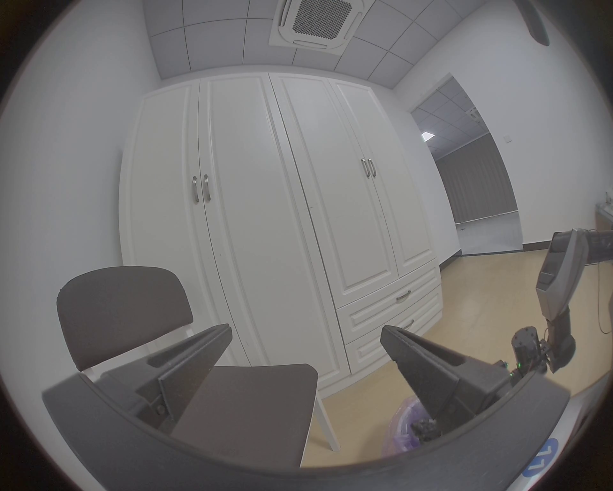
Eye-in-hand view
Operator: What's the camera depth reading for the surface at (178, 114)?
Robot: 21.0 inches
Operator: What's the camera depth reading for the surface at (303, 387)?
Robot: 11.3 inches
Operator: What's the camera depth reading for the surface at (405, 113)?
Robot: 76.0 inches
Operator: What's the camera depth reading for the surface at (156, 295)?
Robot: 14.0 inches
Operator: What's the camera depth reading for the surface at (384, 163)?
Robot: 33.3 inches
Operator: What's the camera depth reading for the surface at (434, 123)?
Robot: 119.5 inches
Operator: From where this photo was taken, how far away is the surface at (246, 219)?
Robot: 23.6 inches
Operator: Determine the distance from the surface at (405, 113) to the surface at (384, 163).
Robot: 88.3 inches
